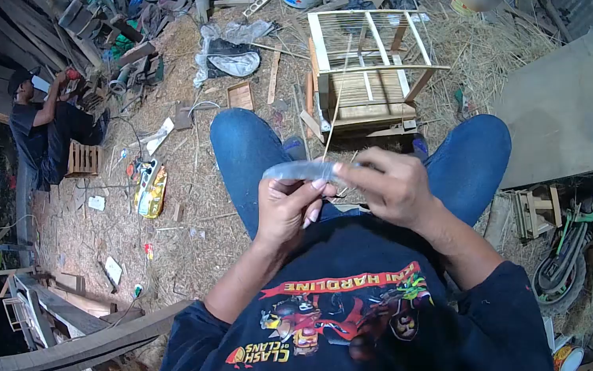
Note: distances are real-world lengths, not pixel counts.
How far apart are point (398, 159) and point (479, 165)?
11.17 inches

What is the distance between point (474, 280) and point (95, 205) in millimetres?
1924

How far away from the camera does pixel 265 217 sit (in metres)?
0.306

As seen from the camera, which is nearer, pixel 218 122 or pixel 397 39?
pixel 218 122

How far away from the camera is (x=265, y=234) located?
0.305 metres

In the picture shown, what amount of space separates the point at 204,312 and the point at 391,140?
0.832 meters

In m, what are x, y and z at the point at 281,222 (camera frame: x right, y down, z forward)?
(-0.018, 0.043, 0.288)

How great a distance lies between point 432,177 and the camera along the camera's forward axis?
46.9 cm

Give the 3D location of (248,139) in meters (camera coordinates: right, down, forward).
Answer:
(-0.103, -0.096, 0.506)

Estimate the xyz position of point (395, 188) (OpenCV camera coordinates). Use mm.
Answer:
(108, 4, 251)

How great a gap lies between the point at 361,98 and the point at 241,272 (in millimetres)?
627

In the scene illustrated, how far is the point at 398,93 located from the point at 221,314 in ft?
2.569

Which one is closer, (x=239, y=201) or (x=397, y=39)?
(x=239, y=201)

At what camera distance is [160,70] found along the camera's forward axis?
3.591 ft

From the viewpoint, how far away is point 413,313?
0.695 feet

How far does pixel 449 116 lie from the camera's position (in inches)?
35.03

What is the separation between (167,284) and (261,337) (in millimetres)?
1055

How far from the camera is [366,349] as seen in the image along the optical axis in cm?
19.4

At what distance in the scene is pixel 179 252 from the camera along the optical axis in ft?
3.446

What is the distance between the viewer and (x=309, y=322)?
249 millimetres
